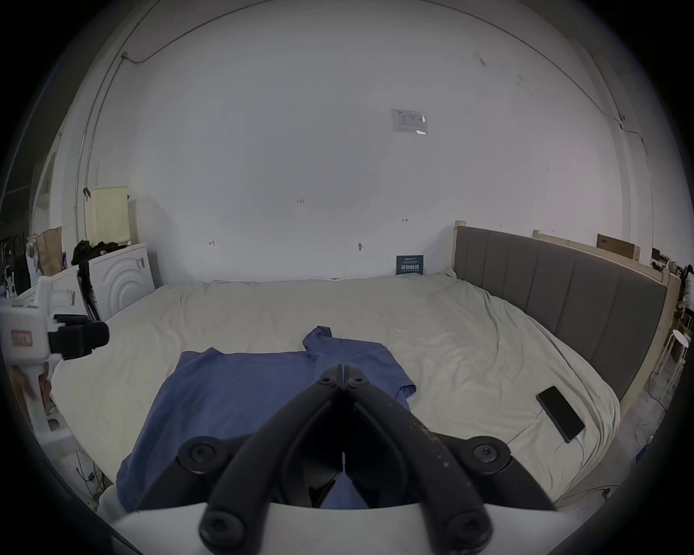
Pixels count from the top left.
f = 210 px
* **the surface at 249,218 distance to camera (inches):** 44.5
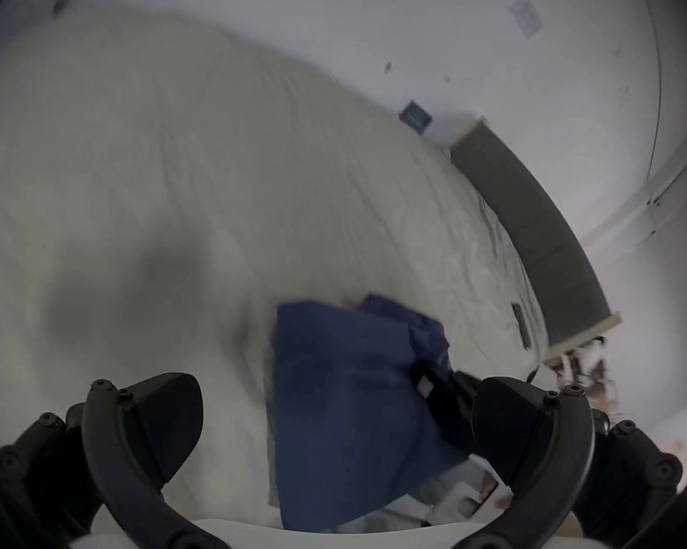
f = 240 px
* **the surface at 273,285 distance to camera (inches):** 8.0
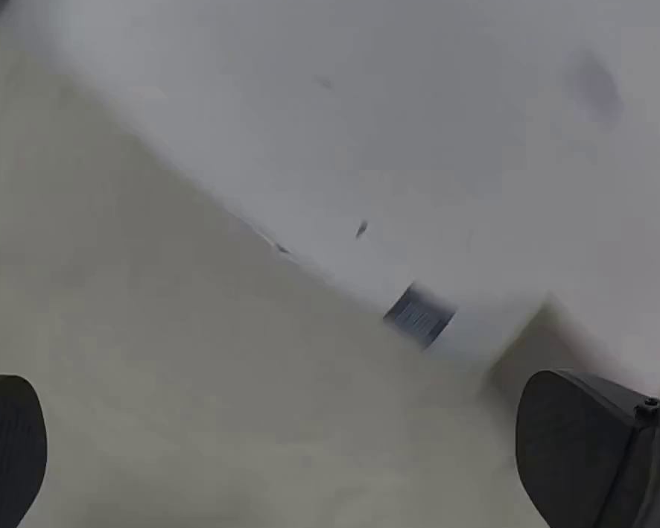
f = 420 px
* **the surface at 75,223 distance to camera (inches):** 25.8
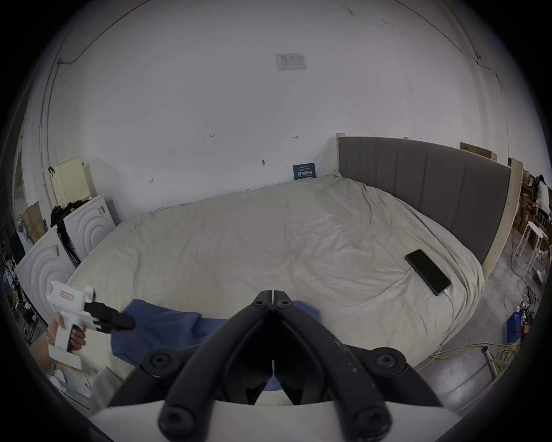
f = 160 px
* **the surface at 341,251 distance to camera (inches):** 17.6
